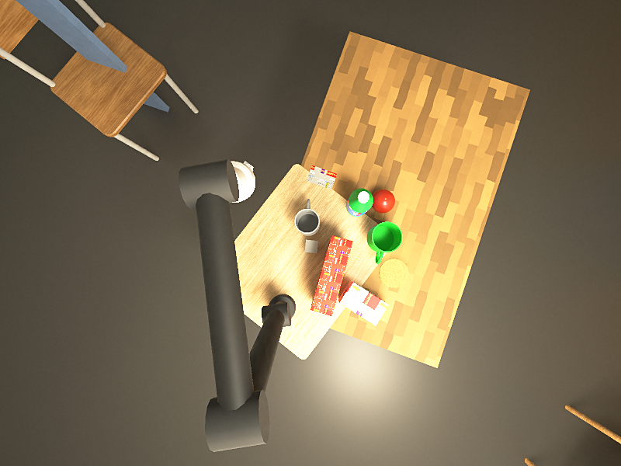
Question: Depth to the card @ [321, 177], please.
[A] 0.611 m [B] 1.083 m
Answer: [B] 1.083 m

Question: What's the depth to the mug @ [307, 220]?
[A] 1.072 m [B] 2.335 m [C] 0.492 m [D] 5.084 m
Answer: [A] 1.072 m

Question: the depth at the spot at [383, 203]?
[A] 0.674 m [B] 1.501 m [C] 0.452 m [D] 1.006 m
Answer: [D] 1.006 m

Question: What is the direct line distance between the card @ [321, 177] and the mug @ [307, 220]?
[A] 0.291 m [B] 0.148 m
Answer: [B] 0.148 m

